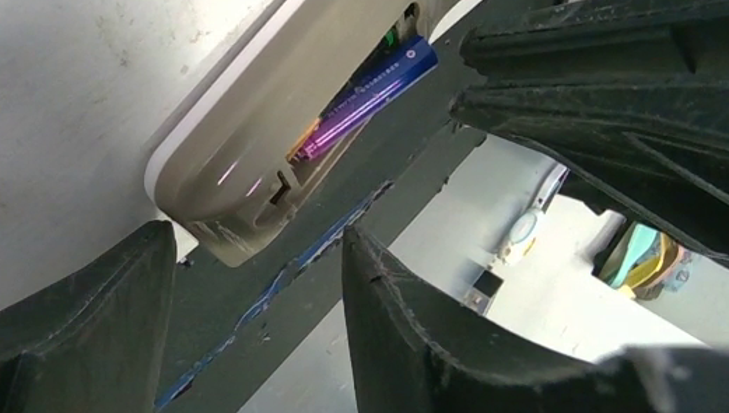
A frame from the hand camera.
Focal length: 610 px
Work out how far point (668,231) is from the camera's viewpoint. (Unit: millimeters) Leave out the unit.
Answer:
165
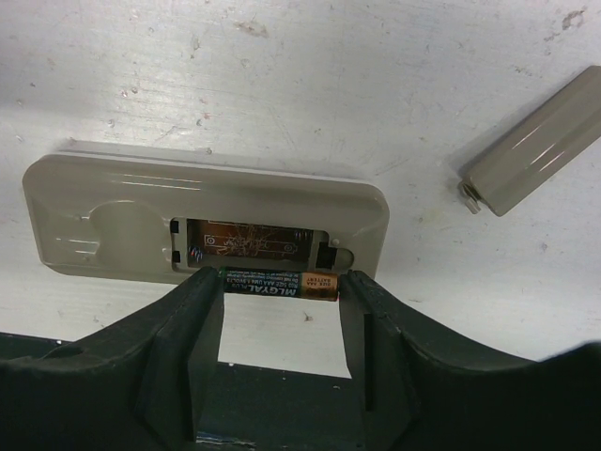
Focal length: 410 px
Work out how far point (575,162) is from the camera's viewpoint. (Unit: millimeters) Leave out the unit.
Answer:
156
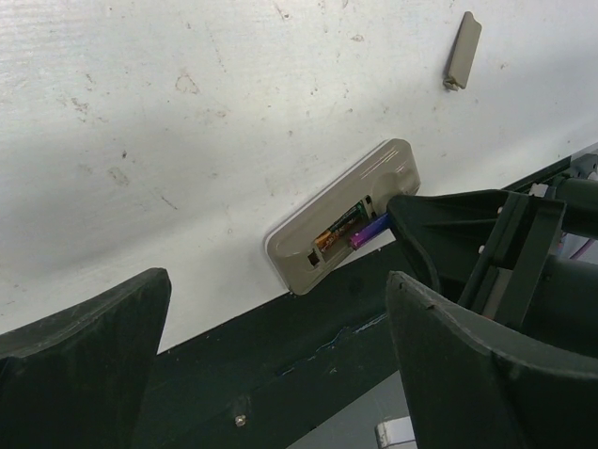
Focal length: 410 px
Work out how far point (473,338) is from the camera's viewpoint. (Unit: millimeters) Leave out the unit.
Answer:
83
